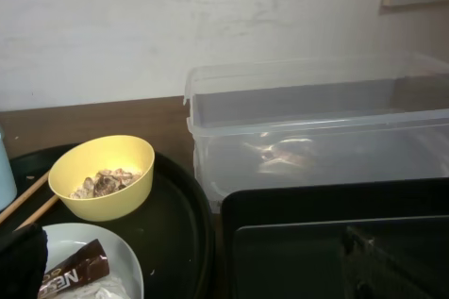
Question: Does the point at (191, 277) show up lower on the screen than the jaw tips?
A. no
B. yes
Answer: B. yes

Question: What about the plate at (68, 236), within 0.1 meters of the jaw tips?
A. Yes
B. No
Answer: B. No

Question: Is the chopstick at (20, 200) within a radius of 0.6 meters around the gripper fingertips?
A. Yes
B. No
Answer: A. Yes

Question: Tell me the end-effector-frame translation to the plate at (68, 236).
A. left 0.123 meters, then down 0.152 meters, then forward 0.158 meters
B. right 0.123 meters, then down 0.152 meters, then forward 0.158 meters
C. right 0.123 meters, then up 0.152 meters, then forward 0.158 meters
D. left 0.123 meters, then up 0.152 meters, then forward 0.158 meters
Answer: A. left 0.123 meters, then down 0.152 meters, then forward 0.158 meters

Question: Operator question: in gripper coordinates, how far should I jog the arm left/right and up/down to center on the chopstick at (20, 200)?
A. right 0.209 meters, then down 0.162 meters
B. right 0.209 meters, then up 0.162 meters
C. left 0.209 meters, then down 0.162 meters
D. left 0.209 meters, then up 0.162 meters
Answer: C. left 0.209 meters, then down 0.162 meters

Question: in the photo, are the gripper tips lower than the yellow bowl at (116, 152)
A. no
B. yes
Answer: B. yes

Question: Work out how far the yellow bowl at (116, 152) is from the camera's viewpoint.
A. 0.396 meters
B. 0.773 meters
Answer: A. 0.396 meters

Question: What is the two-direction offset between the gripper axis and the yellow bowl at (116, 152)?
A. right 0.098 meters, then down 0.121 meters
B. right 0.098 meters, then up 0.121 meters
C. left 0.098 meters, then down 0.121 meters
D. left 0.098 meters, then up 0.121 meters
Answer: C. left 0.098 meters, then down 0.121 meters

